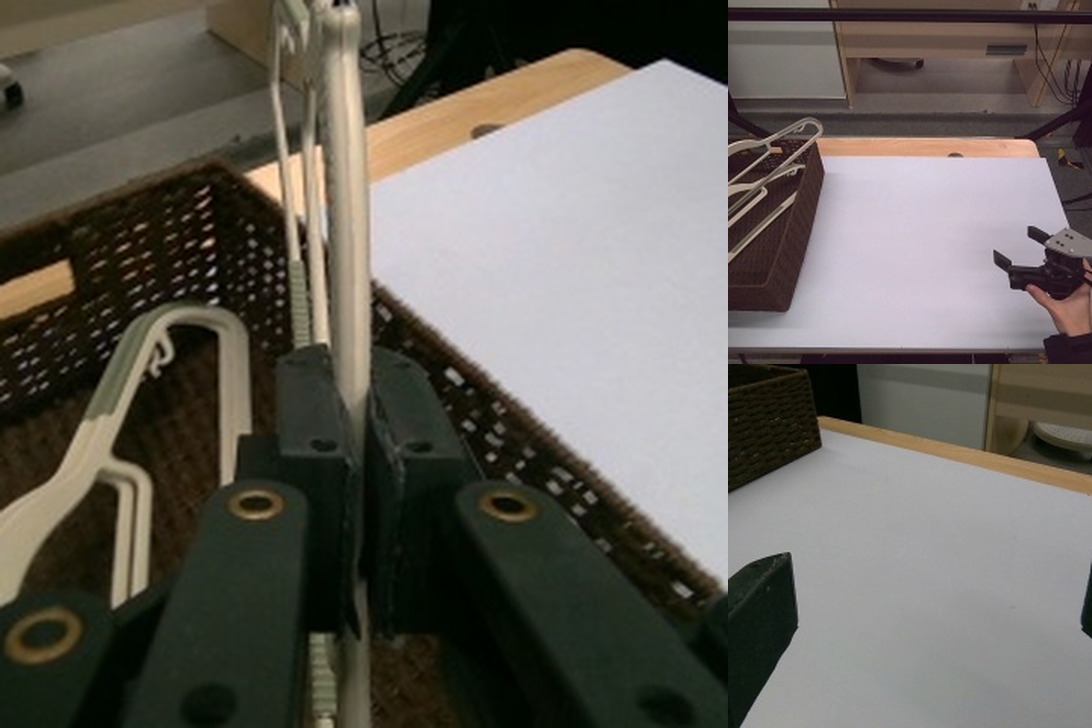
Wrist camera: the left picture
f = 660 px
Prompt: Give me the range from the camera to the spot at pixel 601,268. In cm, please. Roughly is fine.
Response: 51

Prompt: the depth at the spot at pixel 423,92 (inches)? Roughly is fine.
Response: 65

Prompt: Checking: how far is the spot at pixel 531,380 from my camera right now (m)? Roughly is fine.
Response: 0.43

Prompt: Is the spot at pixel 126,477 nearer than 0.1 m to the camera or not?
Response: No

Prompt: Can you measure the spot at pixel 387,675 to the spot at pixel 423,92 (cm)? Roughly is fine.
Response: 159

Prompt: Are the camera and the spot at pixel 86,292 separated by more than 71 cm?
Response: No

